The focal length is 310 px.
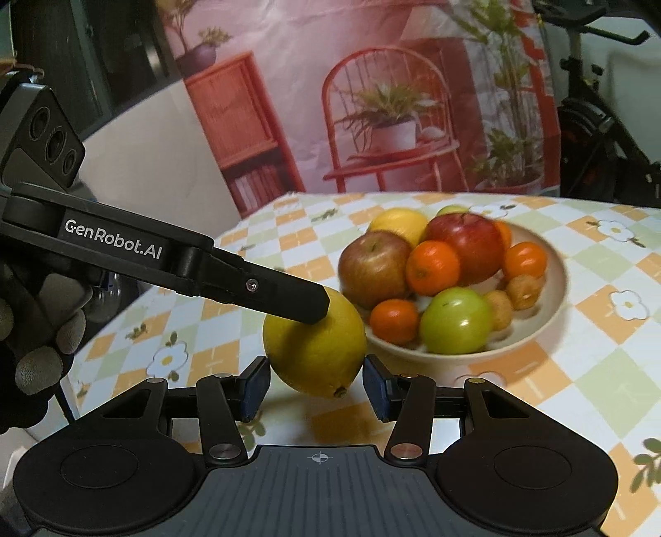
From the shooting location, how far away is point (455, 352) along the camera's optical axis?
174 millimetres

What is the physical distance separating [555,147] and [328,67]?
0.91 meters

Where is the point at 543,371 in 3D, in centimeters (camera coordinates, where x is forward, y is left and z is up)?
(15.6, -14.8, -5.4)

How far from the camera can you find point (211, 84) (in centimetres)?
68.5

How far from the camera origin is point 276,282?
0.400ft

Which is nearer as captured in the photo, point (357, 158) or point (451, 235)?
point (451, 235)

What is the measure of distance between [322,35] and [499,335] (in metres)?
0.88

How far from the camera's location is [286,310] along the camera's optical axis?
0.13 metres

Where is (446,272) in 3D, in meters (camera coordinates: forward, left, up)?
(0.191, -0.086, 0.011)

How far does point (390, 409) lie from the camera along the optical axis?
0.308 ft

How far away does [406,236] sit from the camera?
0.26 meters

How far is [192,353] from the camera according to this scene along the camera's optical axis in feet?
0.97

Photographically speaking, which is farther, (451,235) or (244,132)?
(244,132)

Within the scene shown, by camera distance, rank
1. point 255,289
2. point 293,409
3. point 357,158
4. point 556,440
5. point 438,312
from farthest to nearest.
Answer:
1. point 357,158
2. point 293,409
3. point 438,312
4. point 255,289
5. point 556,440

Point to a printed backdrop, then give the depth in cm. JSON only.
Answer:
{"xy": [372, 103], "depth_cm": 76.9}

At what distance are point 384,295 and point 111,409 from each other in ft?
0.64

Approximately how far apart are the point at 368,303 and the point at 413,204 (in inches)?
10.51

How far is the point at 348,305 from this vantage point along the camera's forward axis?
5.61 inches
